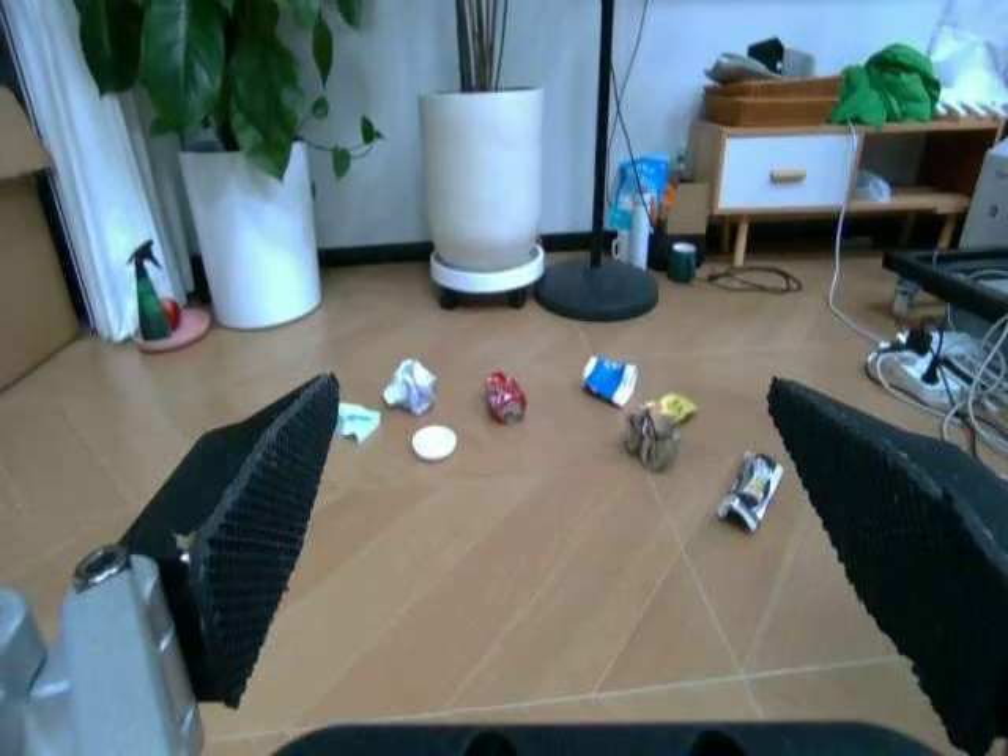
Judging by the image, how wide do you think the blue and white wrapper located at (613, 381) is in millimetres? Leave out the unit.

123

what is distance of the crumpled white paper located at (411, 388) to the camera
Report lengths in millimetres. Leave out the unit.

1168

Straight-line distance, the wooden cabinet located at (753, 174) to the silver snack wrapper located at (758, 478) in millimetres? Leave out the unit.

1166

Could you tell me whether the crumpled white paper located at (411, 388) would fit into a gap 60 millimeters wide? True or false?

False

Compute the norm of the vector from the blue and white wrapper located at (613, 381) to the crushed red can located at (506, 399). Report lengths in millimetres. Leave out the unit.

264

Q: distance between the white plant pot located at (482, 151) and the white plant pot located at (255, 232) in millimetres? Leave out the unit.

699

